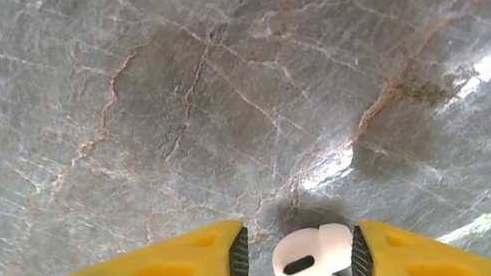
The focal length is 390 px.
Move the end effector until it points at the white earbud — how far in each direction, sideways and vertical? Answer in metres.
right 0.002 and down 0.016
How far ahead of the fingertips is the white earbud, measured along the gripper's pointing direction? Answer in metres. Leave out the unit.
0.008
